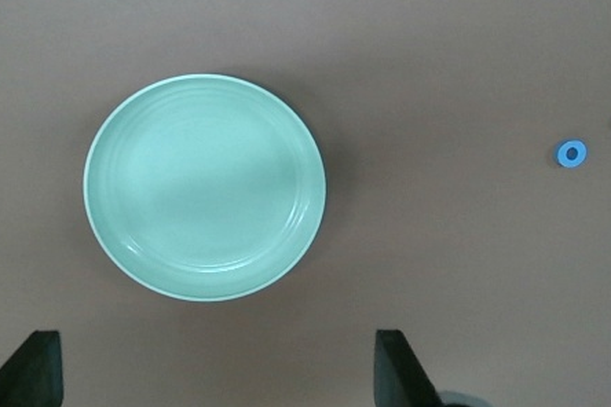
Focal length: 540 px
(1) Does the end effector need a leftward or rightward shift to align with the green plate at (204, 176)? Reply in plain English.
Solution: It's left for the green plate.
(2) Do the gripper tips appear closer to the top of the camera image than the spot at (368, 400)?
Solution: Yes.
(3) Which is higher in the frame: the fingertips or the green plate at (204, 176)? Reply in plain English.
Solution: The green plate at (204, 176) is higher in the frame.
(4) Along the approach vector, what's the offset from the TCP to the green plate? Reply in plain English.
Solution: 29.5 cm forward.
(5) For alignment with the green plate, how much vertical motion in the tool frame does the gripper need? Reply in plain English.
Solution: Move 0.6 cm up.
